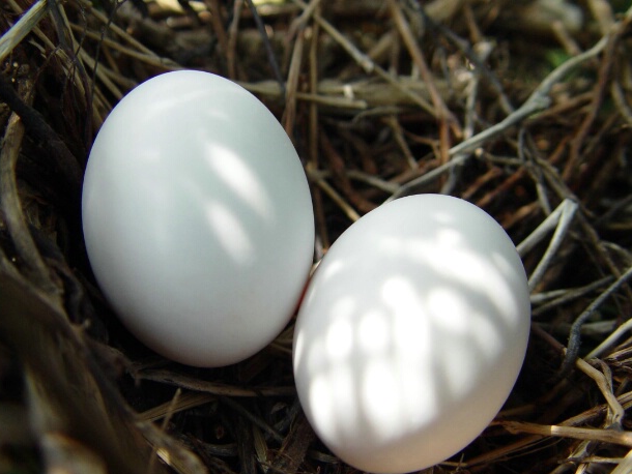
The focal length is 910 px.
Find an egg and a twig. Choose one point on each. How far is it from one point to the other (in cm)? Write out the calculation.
Egg: at (198, 217), depth: about 9.2 cm
Twig: at (587, 314), depth: about 10.6 cm
Gap in the image plane: about 4.5 cm
Depth gap = 10.6 - 9.2 = 1.4 cm
Straight-line distance = sqrt(gap in the image plane^2 + depth gap^2) = sqrt(4.5^2 + 1.4^2) = 4.7 cm
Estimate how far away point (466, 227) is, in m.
0.096
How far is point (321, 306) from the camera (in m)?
0.096
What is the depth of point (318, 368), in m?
0.094
